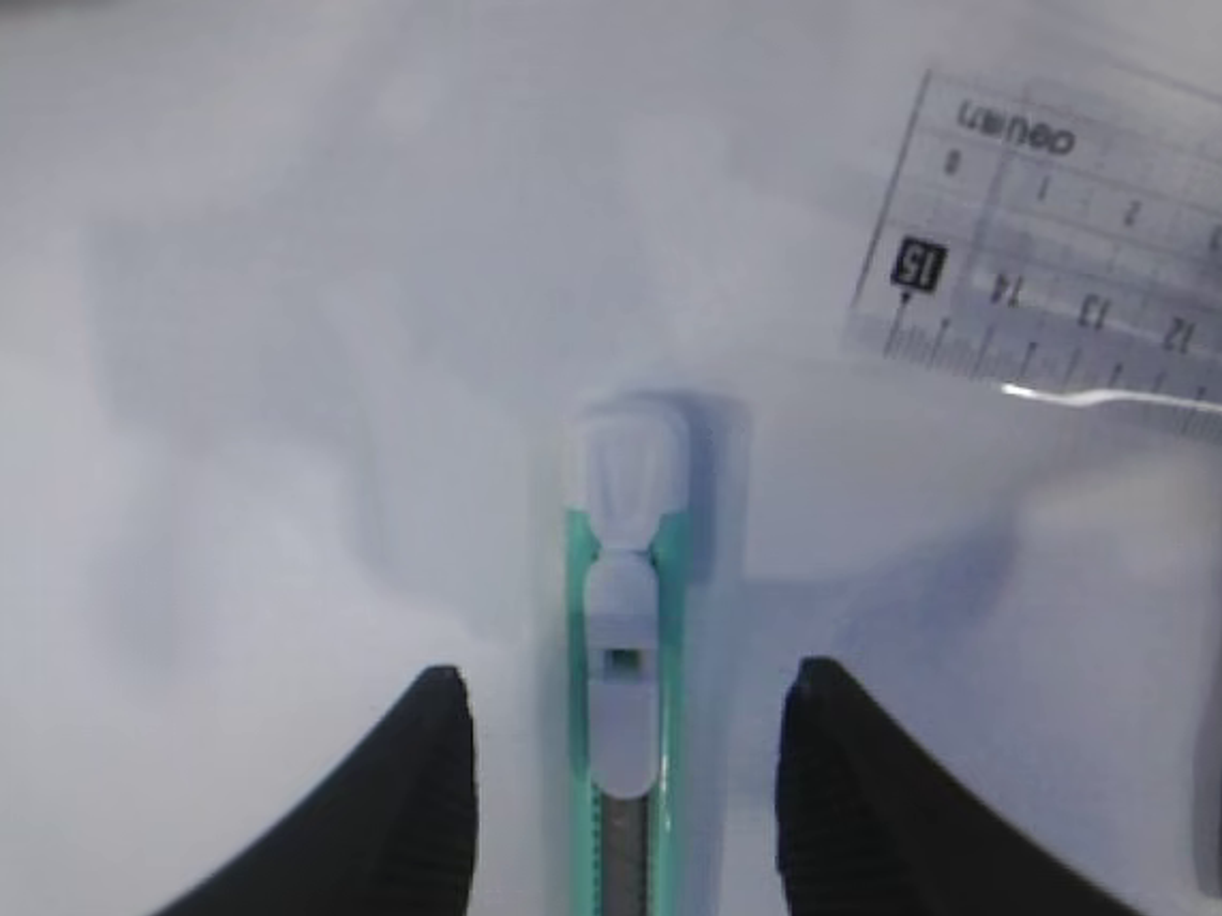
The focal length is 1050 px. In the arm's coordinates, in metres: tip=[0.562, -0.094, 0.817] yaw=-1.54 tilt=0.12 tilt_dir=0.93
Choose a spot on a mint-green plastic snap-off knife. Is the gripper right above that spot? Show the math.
Mint-green plastic snap-off knife: at (628, 482)
Where the gripper would land: (625, 647)
Offset right in the picture ~ 0.001 m
Offset up in the picture ~ 0.020 m
Picture right, in the arm's axes = (cos(yaw), sin(yaw)) = (cos(-1.54), sin(-1.54)) = (0.031, -1.000)
Picture up, in the arm's axes = (-sin(yaw), cos(yaw)) = (1.000, 0.031)
Move = offset right * picture right + offset up * picture up = 0.001 * (0.031, -1.000) + 0.020 * (1.000, 0.031) = (0.020, 0.000) m
Target = tip + move = (0.562, -0.094) + (0.020, 0.000) = (0.582, -0.094) m
Length of the move = sqrt(0.020**2 + 0.000**2) = 0.02000 m
Lined up (within 0.02 m)? 0.02000 >= 0.02, so no
